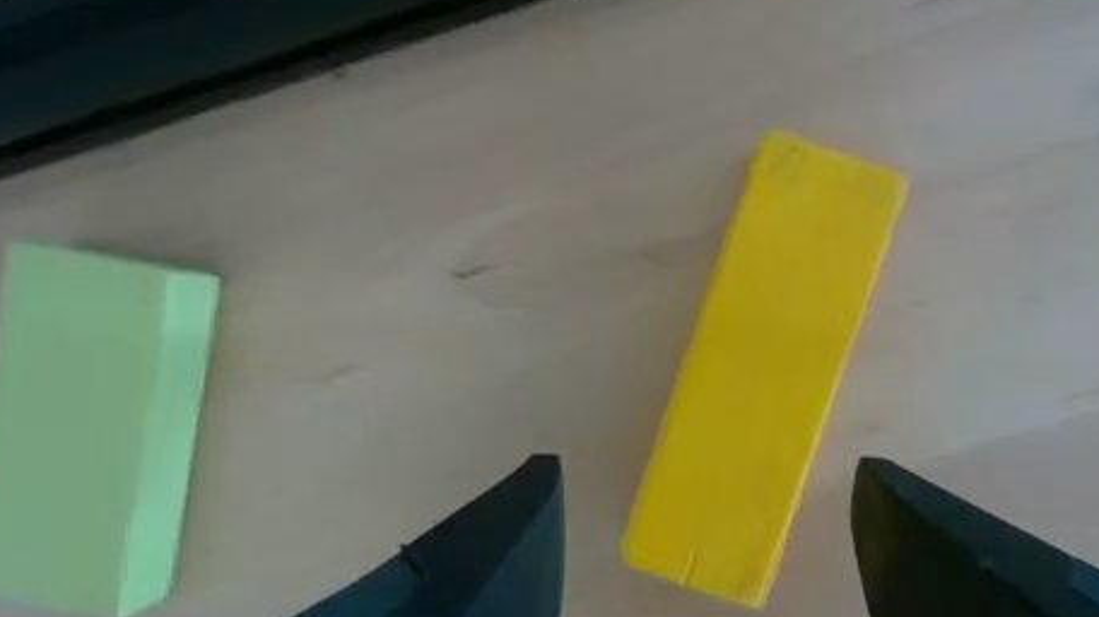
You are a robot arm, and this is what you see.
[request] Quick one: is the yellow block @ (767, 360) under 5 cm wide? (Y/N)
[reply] Y.
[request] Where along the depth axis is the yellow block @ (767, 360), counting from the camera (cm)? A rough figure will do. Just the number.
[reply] 13
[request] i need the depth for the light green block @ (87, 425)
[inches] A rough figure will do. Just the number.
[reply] 5
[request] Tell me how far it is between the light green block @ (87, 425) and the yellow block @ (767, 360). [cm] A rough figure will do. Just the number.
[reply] 11
